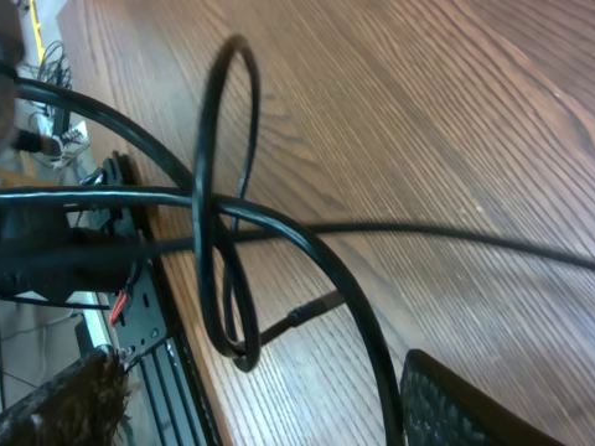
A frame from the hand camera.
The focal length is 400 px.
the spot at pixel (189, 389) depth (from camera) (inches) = 14.2
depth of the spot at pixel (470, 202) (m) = 0.291
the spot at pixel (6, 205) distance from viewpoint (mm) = 303
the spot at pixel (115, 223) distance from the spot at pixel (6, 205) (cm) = 13.7
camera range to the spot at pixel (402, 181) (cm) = 31.8
